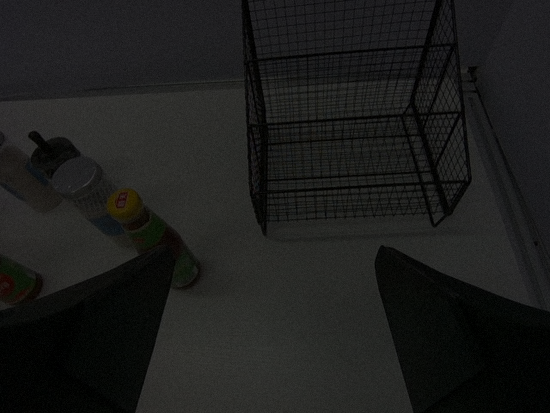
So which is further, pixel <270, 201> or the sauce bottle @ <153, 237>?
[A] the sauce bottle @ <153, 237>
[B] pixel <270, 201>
[B]
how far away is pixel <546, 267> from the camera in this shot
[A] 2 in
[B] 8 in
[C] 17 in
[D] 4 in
[C]
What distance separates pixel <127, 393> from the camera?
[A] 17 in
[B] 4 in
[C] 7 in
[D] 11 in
[B]
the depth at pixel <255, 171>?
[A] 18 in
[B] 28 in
[A]
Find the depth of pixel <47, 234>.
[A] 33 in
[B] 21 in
[B]
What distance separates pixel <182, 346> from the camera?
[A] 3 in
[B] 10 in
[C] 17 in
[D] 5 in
[C]
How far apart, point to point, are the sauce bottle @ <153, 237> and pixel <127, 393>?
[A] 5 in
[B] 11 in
[B]
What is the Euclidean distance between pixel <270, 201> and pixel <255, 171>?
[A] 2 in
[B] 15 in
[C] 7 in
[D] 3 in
[D]
